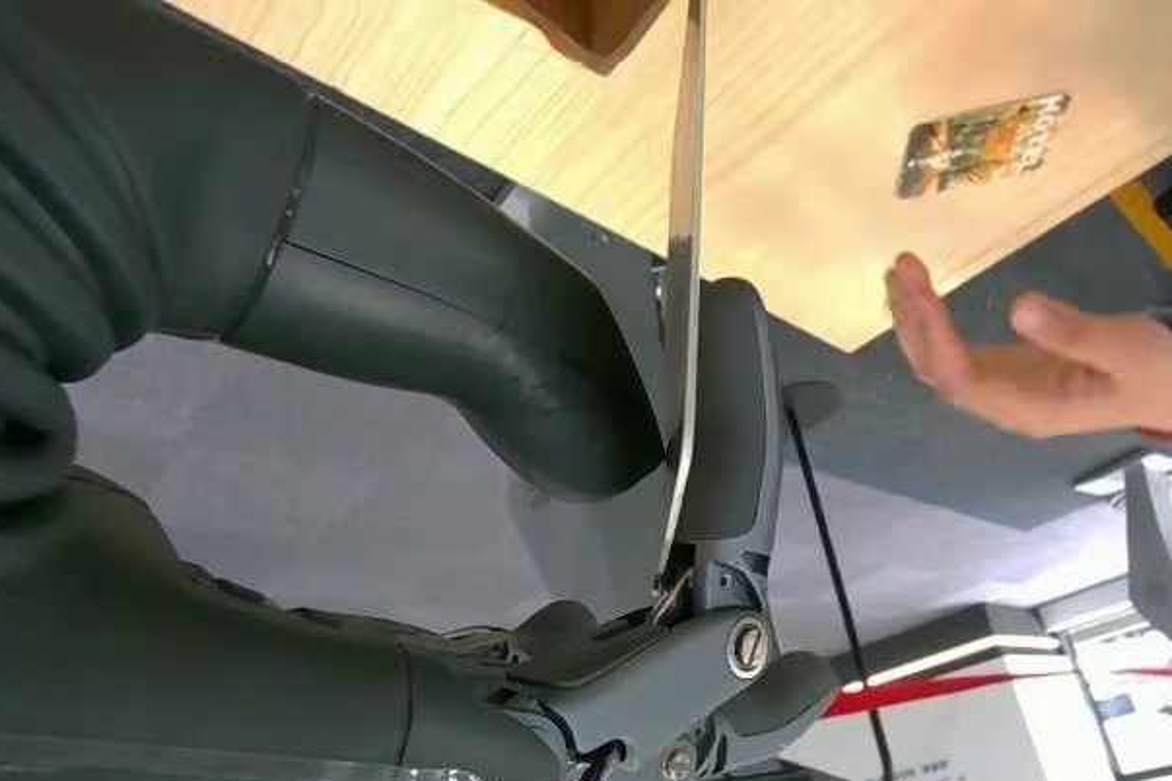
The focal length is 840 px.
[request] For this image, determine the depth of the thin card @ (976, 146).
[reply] 0.454 m
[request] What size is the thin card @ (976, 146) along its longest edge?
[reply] 0.087 m
